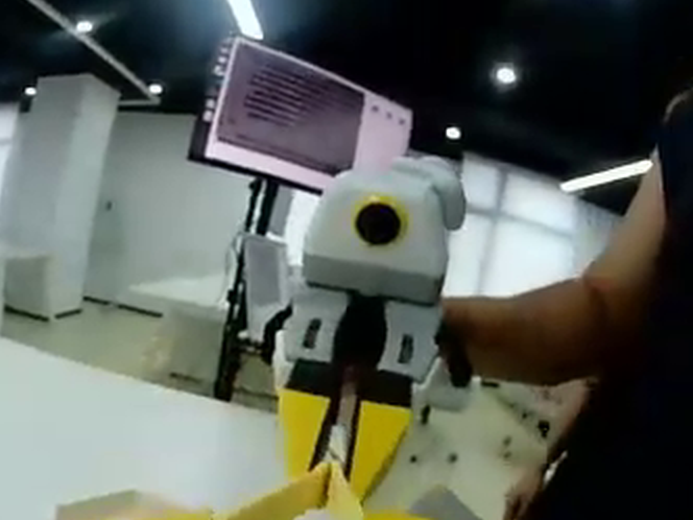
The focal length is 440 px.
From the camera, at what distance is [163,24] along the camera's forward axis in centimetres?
319.6

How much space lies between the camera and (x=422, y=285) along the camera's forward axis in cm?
23.1

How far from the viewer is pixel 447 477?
2.366 metres

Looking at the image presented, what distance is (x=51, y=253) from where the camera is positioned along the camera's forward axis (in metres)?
3.562

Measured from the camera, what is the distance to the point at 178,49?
143.55 inches

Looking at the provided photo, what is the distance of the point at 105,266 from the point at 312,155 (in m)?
4.556

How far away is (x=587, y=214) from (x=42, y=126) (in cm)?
644.7

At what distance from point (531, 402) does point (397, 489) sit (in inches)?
60.31

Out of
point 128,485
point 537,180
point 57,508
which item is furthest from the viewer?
point 537,180

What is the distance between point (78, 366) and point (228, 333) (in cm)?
41.3

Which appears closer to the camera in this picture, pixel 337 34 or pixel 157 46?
pixel 337 34

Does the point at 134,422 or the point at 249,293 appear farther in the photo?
the point at 249,293

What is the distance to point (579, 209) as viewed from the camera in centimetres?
508.4

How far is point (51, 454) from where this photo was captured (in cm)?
51.4

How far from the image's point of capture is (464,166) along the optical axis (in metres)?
5.061

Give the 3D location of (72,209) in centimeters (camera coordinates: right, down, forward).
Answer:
(-280.3, -61.3, 393.9)

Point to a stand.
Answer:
[259, 211]

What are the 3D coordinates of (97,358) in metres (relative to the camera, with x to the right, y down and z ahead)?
(-1.959, 0.737, 3.022)
